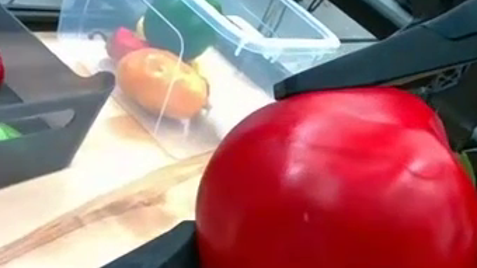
Lining up with the tomato @ (338, 209) — what's the left/right and up/down move for the gripper in centimeters? Answer in JSON. Count right and up as positive. Answer: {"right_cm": -0.4, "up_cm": 2.1}
I want to touch the green pepper @ (170, 10). How should I move, in my own frame in centimeters? Answer in JSON. Positive means right and up and forward. Answer: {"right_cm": -12.4, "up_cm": 4.3, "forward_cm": 30.6}
